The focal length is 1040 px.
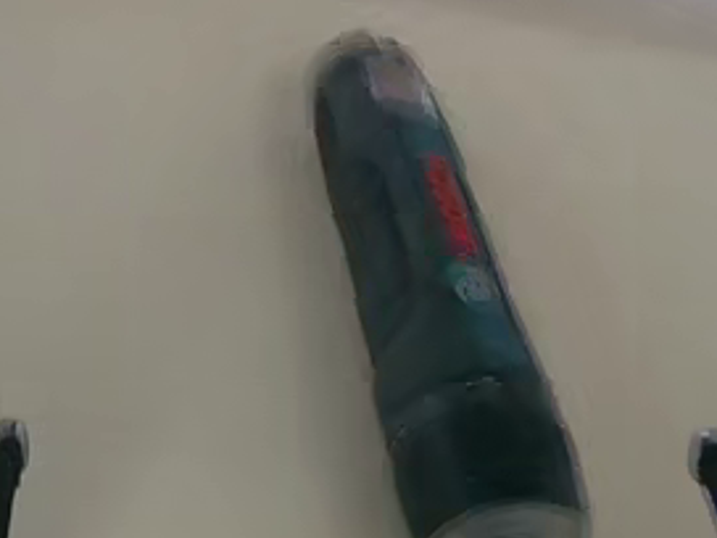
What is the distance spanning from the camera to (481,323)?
21.4 centimetres

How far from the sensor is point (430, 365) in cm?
20.7

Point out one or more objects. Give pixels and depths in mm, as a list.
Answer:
- electric screwdriver (433, 330): 213 mm

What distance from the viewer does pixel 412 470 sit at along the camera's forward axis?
0.642 feet

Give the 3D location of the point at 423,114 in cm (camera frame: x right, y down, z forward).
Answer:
(1.6, -3.9, 26.6)

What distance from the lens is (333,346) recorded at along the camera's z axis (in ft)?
0.810

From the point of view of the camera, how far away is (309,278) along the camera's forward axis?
263mm

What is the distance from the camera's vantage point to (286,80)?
324mm

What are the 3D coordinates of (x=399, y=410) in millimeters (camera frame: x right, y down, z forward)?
(8, 28, 206)

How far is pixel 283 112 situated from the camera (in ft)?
1.026

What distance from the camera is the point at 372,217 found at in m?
0.242
